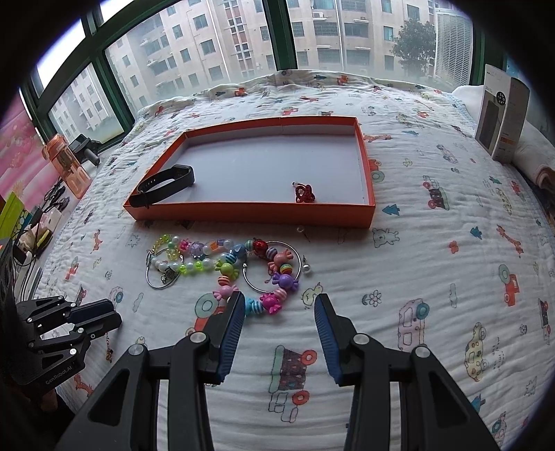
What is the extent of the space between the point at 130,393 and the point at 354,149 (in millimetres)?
311

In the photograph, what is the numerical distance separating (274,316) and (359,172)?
18.2 centimetres

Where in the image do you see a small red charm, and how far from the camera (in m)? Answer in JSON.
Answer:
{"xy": [304, 193], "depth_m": 0.207}

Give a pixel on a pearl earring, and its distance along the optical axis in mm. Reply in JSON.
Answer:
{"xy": [306, 269], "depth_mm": 168}

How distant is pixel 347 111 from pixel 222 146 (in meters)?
0.241

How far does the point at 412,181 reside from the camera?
20.9 centimetres

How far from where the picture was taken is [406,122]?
0.292 m

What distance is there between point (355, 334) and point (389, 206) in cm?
15.7

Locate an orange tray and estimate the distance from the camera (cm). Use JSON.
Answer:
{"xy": [250, 210], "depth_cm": 19.0}

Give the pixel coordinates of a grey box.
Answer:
[503,115]

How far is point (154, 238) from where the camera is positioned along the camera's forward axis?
0.731 ft

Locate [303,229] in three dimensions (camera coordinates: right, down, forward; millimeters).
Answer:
(22, -10, 191)

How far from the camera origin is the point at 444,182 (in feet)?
0.656

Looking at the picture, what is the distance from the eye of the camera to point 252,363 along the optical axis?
132 millimetres

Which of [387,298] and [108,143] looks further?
[108,143]

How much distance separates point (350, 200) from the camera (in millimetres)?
205

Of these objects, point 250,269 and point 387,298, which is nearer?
point 387,298

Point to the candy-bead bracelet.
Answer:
[284,281]

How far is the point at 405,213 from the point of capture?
185 mm

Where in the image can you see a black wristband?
(163, 186)

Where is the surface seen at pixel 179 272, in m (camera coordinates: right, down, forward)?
(-0.095, 0.031, 0.188)

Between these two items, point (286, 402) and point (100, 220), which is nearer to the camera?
point (286, 402)

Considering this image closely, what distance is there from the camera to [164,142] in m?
0.397
